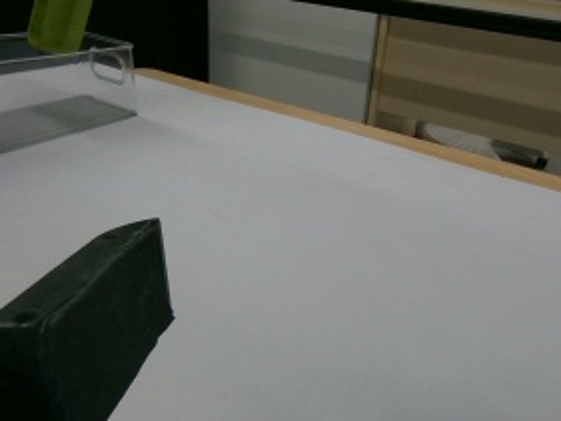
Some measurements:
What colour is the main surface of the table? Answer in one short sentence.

The main surface of the table is white.

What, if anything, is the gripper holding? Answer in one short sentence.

The gripper doesn't appear to be holding anything.

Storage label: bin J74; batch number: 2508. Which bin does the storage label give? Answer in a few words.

Bin J74

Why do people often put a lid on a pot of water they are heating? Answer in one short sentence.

A lid traps heat so the water boils faster.

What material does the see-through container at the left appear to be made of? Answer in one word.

Plastic

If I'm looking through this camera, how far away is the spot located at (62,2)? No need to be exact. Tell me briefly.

The spot located at (62,2) sits about 389 mm away.

